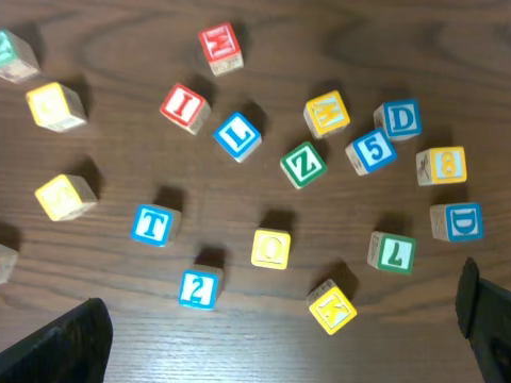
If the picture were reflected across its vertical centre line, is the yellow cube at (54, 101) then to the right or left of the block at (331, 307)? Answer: right
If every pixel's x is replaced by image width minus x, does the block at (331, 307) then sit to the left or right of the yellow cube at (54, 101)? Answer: left
